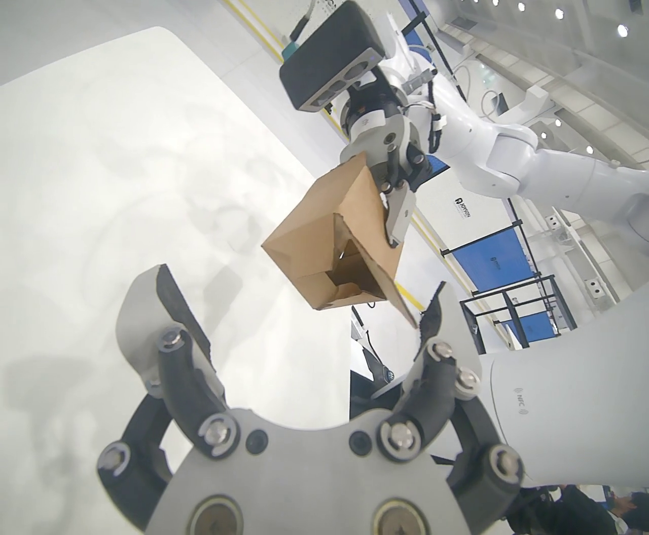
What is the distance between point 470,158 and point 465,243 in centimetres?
410.8

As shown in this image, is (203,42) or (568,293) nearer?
(203,42)

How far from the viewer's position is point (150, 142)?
31.4 centimetres

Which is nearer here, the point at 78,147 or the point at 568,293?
the point at 78,147

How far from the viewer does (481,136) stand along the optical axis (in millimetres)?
351

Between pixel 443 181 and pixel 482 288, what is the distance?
2408 mm

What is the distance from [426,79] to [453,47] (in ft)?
21.298

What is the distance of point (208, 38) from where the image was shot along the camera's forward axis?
5.313ft

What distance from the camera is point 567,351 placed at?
332 mm

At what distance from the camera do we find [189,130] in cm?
37.1

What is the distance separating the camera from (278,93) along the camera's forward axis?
6.769 feet

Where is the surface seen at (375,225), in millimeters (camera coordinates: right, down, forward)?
(50, -36, 187)

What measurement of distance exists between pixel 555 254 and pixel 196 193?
19.635 feet

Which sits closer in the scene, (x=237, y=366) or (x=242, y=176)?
(x=237, y=366)

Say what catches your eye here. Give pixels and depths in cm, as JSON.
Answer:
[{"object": "carton", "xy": [324, 228], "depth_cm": 15.7}]

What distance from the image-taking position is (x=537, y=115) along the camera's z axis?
4.376m

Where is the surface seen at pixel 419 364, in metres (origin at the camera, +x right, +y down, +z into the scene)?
(0.038, 0.032, 0.082)

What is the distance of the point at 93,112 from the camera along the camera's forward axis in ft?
0.882
